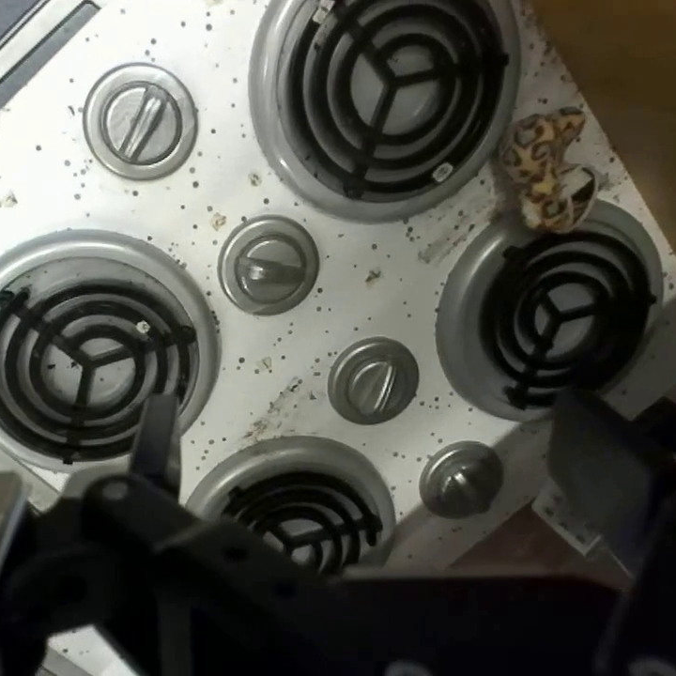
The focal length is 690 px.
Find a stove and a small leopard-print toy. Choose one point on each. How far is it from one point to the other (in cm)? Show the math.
Stove: pixel (384, 83), depth ~ 32.9 cm
Small leopard-print toy: pixel (538, 139), depth ~ 32.4 cm
Offset across the image ~ 7.7 cm
Depth offset = 32.9 - 32.4 = 0.5 cm
Straight-line distance = sqrt(offset across the image**2 + depth offset**2) = sqrt(7.7**2 + 0.5**2) = 7.7 cm
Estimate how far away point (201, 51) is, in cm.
31.5
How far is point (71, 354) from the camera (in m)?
0.343
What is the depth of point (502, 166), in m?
0.365
